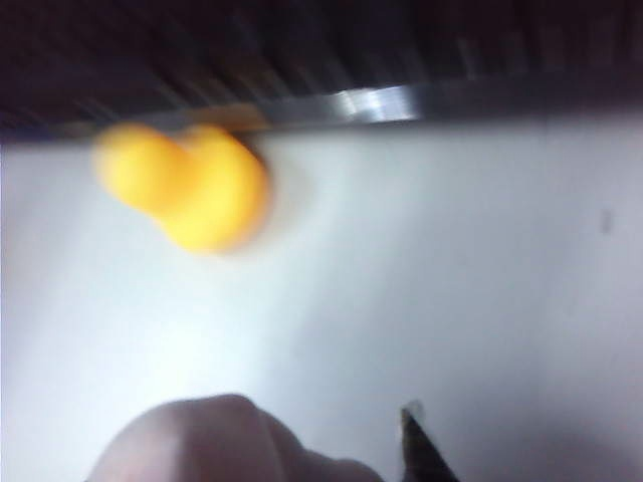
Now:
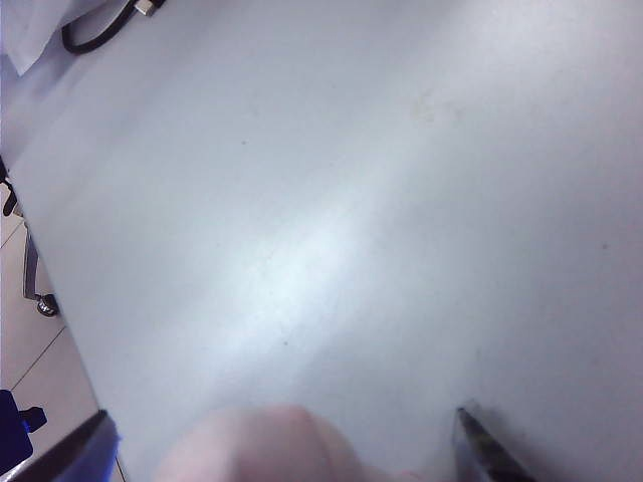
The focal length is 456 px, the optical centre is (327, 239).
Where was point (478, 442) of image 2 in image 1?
on the gripper
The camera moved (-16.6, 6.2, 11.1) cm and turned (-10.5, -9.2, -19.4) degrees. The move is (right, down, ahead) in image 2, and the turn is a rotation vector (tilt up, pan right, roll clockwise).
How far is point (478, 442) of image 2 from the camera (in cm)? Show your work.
Same point in image 1: it moves with the camera, so can't triangulate
Estimated depth ≈ 8.8 cm
